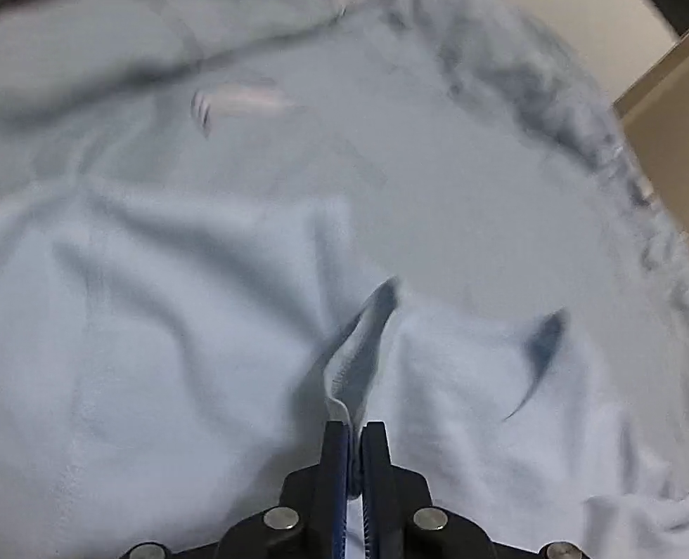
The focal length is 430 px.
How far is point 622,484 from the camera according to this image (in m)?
0.206

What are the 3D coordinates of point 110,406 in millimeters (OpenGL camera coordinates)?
(-70, -36, -111)

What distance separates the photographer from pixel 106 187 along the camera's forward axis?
0.135 m

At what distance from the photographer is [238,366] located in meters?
0.137

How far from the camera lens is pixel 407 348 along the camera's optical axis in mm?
171

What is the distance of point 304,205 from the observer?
158 millimetres

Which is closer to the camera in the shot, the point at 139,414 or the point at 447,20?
the point at 139,414

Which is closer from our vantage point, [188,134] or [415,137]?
[188,134]

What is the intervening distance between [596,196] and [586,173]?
49 millimetres

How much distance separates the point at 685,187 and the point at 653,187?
0.258 m

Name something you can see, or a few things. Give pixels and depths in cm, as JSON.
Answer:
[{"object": "T-shirt", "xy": [59, 387], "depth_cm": 10.5}]

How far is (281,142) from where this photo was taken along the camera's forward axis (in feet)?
0.707

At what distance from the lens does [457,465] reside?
0.152 meters

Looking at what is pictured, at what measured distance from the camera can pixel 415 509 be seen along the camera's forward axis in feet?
0.269

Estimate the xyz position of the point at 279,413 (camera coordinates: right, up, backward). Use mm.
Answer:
(-21, -43, -136)

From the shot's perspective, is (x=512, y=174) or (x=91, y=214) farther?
(x=512, y=174)

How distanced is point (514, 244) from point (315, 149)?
17.1 cm

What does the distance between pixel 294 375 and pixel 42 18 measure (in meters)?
0.190
